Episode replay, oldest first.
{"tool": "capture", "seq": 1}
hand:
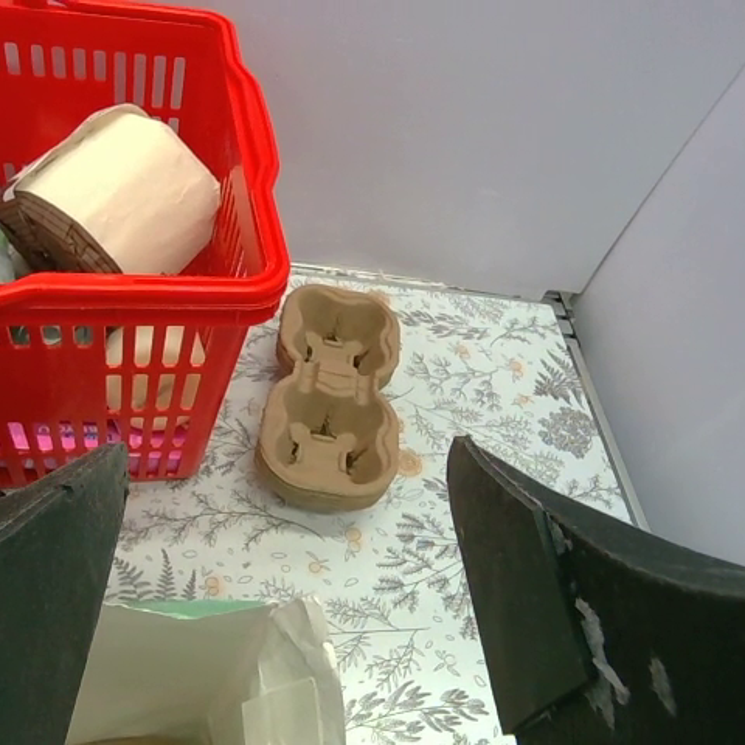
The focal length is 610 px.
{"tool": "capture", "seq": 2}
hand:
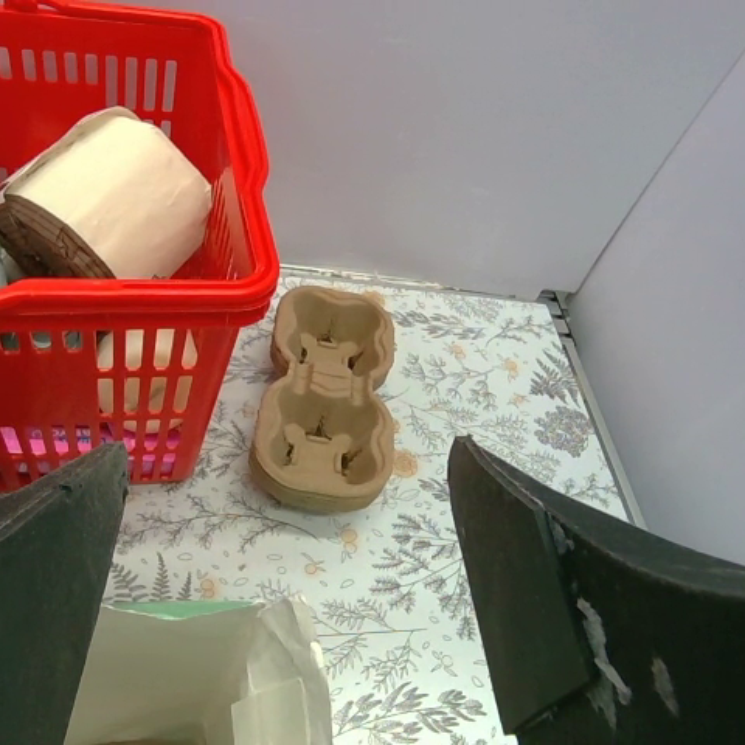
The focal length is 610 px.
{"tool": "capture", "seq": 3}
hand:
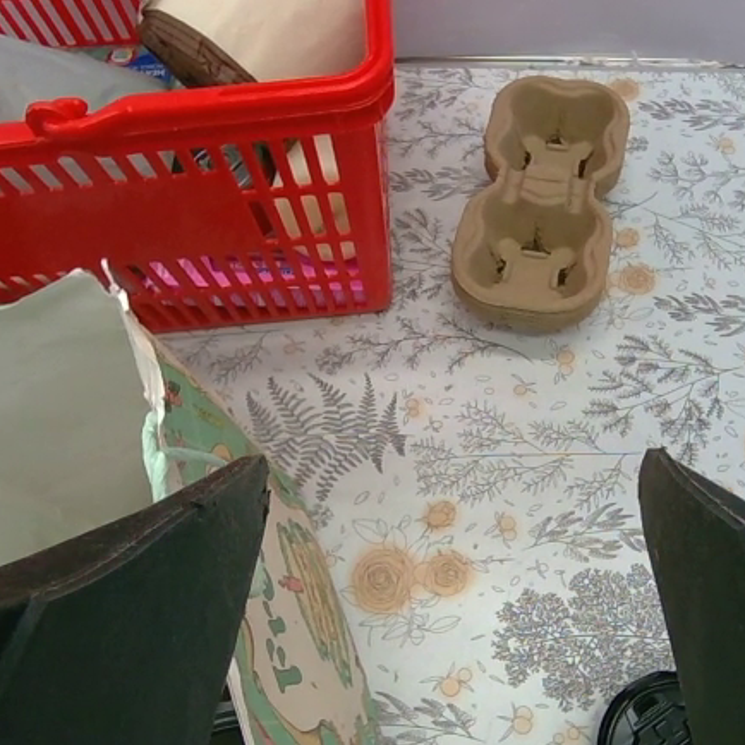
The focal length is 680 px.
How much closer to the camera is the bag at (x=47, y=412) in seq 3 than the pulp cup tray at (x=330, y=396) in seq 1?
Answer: 217 mm
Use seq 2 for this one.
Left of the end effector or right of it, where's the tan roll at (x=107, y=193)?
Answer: Left
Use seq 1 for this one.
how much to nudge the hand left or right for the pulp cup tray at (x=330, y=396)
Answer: Right by 32 mm
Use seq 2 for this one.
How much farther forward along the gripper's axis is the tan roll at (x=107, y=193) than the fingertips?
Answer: 252 mm
